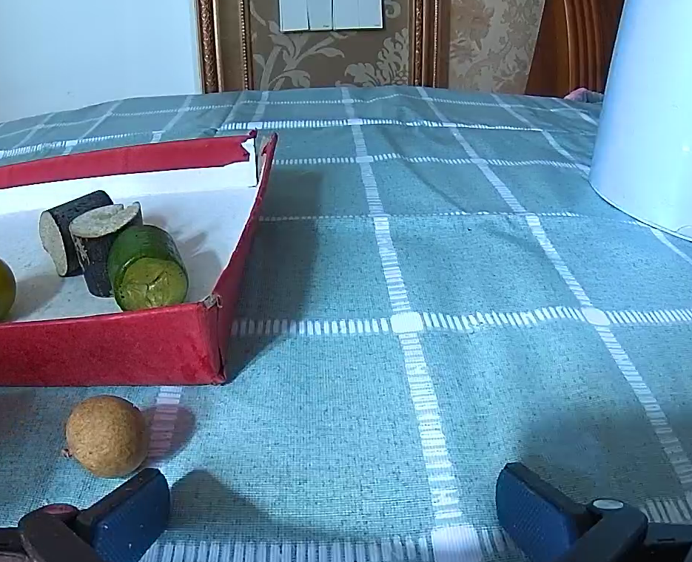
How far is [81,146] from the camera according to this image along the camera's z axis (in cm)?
46.6

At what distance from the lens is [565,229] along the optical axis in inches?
11.98

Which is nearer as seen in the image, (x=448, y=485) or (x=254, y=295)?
(x=448, y=485)

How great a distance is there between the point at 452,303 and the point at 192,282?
117 millimetres

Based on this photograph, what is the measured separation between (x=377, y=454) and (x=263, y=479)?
36 millimetres

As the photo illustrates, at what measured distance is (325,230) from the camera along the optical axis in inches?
11.83

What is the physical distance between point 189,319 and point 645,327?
194 millimetres

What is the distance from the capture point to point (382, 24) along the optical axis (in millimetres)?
866

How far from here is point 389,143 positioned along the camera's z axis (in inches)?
17.05

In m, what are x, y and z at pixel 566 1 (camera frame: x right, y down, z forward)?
(0.403, -0.527, 0.872)

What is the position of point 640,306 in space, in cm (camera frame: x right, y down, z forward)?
(14.2, 0.9, 24.0)

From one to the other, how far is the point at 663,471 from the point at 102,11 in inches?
37.81

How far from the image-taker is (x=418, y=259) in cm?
27.1

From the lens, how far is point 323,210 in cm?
32.4

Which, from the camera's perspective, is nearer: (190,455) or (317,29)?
(190,455)

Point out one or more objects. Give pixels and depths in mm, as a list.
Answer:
- green checked tablecloth (488, 310): 235 mm
- tan ball fruit (106, 435): 145 mm

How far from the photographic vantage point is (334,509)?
0.485 feet
